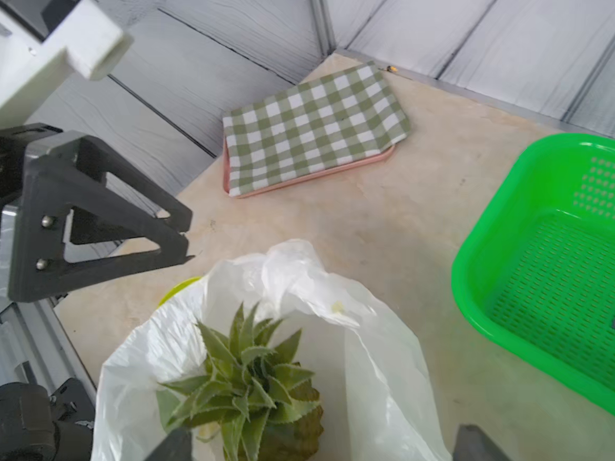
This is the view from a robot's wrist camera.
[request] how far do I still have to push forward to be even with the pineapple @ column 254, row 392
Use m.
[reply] 0.117 m
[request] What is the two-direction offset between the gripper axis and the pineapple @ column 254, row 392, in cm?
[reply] left 5.3 cm, down 12.2 cm
